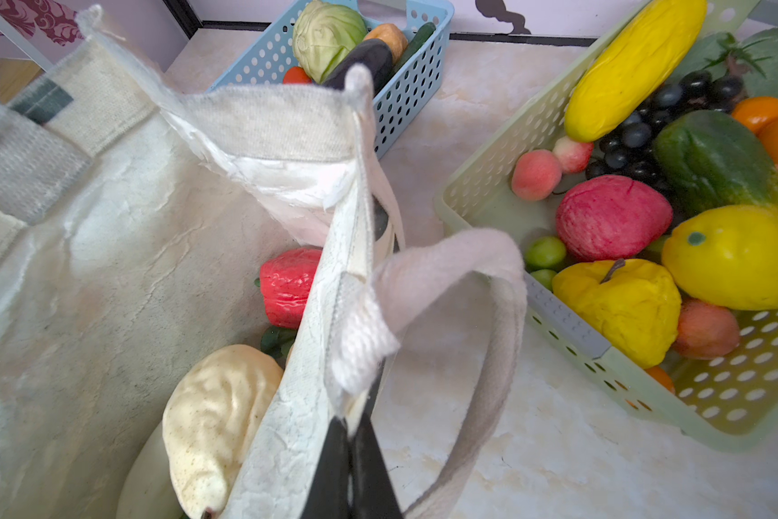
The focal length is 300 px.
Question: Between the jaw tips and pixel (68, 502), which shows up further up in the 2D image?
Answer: The jaw tips

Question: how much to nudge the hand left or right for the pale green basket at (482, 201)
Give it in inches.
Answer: 5.3 inches right

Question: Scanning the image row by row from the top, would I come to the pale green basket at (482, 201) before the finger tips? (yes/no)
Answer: Yes

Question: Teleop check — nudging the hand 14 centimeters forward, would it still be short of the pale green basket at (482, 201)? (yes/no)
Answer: Yes

